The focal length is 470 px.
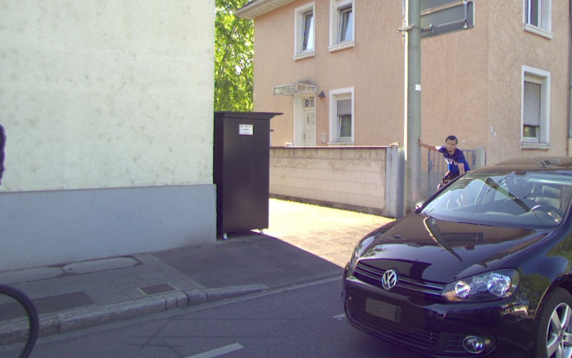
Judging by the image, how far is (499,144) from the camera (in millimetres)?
11918

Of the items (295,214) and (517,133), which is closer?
(295,214)

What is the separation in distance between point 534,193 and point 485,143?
6.40 metres

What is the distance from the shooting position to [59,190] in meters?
6.16

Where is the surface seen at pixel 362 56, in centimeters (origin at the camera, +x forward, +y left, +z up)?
(1529, -252, 390)

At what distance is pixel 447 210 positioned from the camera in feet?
14.7

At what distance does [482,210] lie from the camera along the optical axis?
515cm

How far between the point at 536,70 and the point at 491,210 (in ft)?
32.3

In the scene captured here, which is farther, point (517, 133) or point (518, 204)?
point (517, 133)

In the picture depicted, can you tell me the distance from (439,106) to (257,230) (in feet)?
23.5

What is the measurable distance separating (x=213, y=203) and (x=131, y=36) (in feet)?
8.41

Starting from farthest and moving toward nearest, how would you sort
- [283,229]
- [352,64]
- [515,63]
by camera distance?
[352,64]
[515,63]
[283,229]

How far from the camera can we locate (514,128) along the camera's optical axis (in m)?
12.3

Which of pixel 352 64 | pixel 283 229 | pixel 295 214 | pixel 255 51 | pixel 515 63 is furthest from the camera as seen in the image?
pixel 255 51

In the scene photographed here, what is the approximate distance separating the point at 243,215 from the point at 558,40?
38.2 feet

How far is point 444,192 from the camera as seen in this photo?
4.67 m

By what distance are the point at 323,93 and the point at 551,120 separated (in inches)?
299

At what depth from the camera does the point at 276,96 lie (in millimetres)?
19574

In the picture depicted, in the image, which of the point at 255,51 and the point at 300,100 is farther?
the point at 255,51

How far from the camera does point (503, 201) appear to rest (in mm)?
5348

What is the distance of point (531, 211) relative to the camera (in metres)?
4.85

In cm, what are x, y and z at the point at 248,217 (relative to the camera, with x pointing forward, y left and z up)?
(782, 59, -60)

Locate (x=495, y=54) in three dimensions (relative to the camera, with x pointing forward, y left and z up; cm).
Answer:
(1160, -540, 308)
